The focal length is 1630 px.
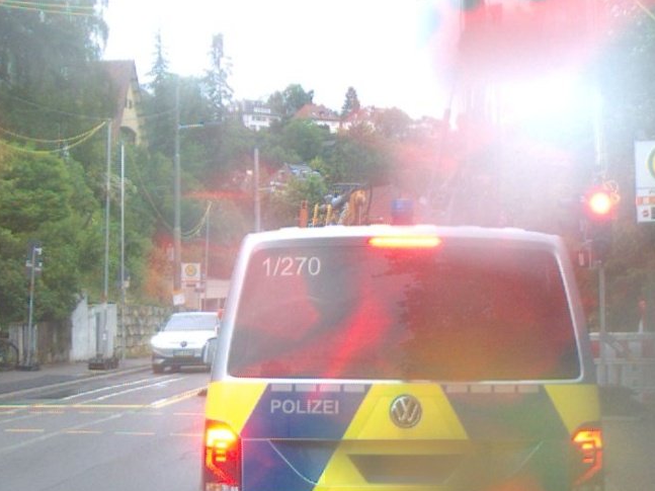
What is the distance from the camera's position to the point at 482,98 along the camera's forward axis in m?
58.4

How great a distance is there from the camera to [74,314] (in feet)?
153

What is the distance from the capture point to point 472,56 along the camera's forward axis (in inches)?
2302

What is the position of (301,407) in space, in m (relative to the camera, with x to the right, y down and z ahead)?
(-0.11, 0.67, 7.02)

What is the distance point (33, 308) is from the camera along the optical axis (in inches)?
1588

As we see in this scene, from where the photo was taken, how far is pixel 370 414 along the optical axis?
6.96 meters

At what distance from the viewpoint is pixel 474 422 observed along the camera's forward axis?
6984mm

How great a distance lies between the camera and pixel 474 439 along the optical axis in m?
6.97

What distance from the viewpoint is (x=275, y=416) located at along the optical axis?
7.04 metres

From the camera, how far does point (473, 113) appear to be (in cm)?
5735
